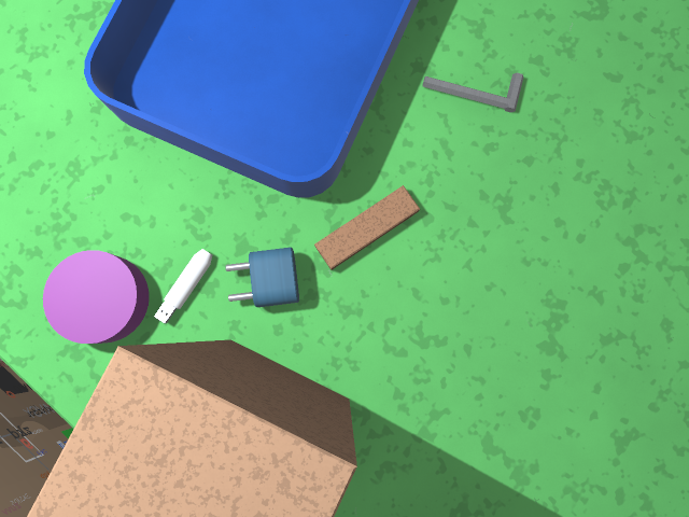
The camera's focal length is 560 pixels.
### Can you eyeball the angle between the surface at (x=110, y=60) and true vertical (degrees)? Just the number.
0

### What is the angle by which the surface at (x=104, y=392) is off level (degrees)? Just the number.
0

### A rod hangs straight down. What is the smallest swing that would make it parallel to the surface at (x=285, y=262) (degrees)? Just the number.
88

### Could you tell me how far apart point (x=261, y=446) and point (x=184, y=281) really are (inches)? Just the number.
7.9

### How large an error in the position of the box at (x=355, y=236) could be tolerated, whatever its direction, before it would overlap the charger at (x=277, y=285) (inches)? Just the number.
0.5

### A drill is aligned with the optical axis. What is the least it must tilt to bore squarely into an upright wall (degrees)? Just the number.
82

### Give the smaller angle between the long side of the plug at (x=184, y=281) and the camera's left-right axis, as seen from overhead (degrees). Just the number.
57

